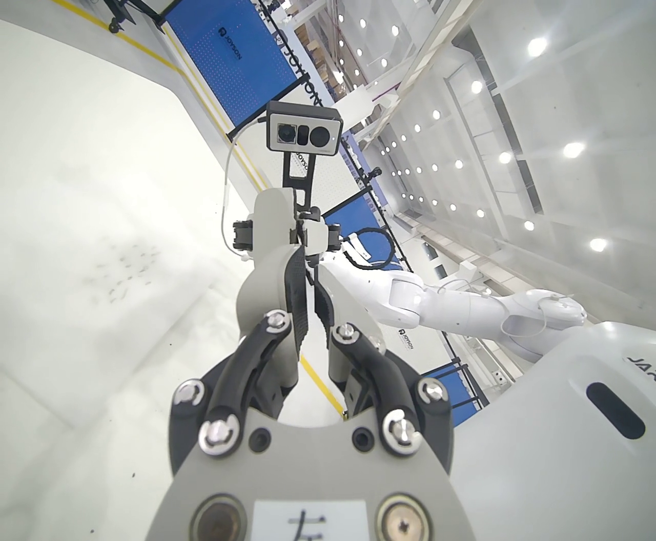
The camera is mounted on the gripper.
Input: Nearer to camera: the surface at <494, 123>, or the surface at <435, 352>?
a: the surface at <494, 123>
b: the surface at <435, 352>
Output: b: the surface at <435, 352>
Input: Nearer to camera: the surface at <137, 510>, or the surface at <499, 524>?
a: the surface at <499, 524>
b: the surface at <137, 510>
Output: b: the surface at <137, 510>
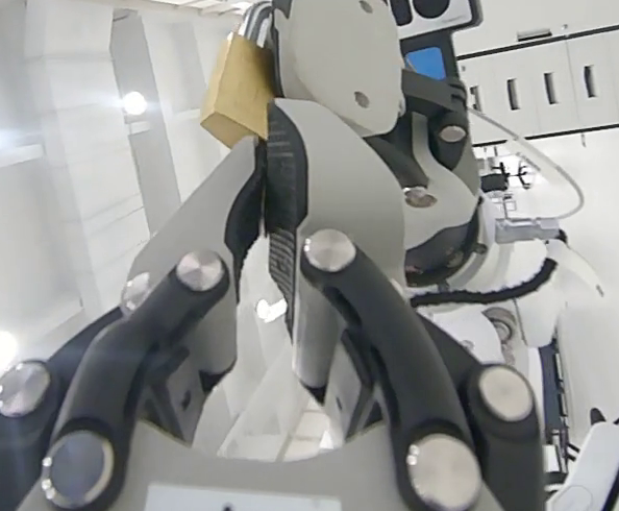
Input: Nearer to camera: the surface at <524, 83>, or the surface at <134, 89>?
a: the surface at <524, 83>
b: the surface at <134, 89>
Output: a: the surface at <524, 83>
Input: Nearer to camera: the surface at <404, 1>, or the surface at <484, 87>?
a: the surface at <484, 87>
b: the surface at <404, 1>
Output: b: the surface at <404, 1>
